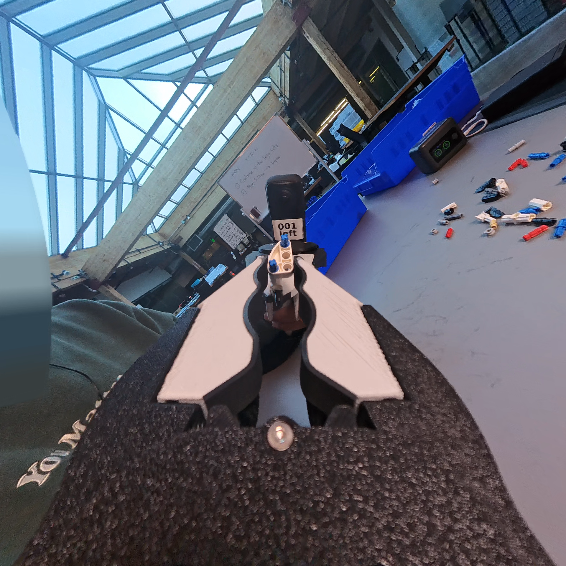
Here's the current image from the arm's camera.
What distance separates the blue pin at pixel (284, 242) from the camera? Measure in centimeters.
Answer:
14.7 cm
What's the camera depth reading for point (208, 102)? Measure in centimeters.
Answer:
472.0 cm
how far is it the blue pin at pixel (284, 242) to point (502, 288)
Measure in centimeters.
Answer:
17.6 cm
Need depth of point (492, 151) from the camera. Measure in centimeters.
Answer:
34.3 cm
